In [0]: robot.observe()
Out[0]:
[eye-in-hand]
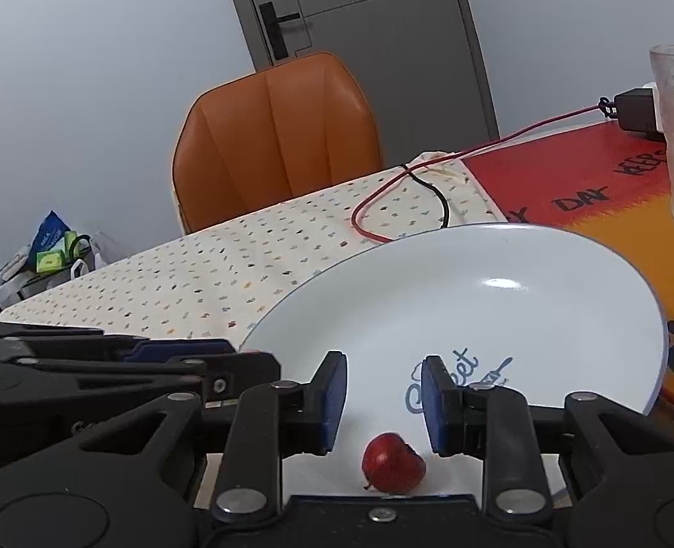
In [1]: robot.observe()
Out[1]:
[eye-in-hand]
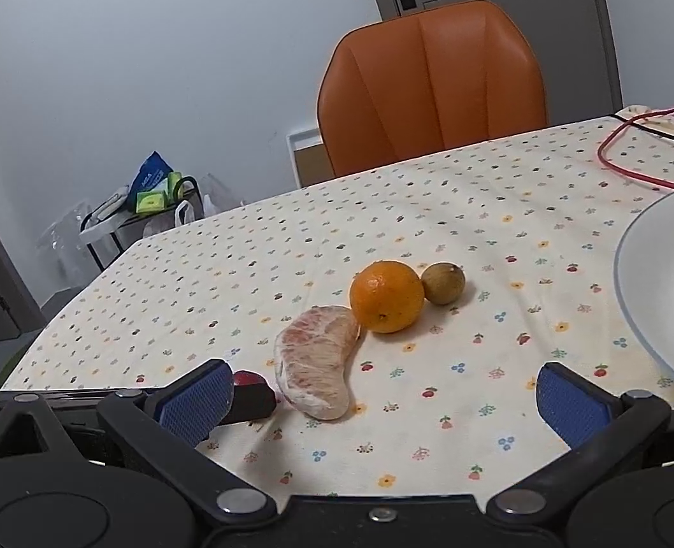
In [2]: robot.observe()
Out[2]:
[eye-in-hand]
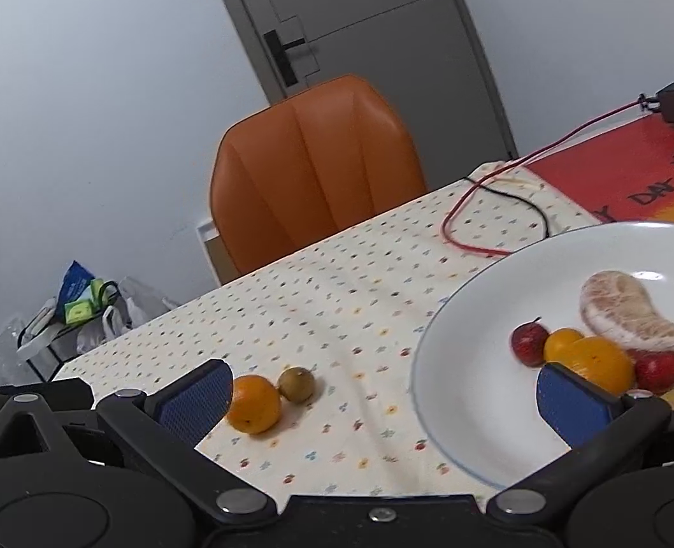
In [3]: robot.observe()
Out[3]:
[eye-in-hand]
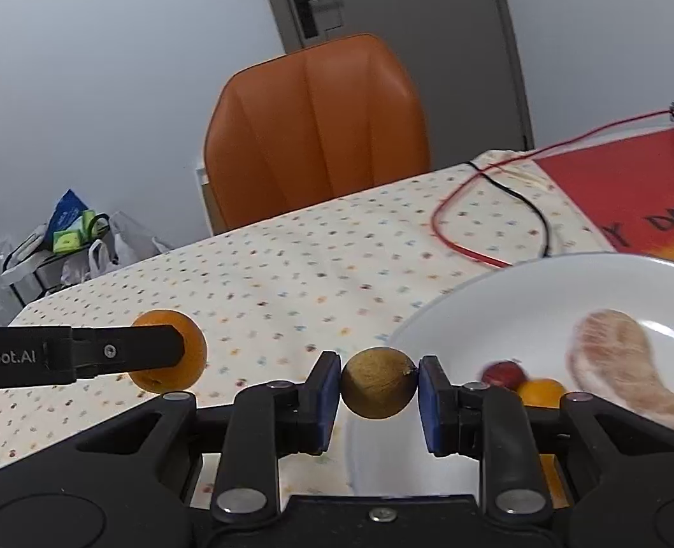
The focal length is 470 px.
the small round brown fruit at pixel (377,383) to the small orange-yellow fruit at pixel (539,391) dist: 10.7 centimetres
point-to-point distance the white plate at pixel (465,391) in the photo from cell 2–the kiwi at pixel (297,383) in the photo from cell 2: 12.7 centimetres
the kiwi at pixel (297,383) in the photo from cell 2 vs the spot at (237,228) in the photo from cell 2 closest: The kiwi at pixel (297,383) in the photo from cell 2
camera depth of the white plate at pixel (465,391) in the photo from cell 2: 25.7 centimetres
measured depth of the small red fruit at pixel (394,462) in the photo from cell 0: 17.0 centimetres
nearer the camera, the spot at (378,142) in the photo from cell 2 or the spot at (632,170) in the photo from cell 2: The spot at (632,170) in the photo from cell 2
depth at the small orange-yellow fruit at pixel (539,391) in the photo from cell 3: 19.5 centimetres
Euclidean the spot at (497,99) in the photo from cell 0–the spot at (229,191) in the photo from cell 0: 122.9 centimetres
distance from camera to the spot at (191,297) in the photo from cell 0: 42.6 centimetres
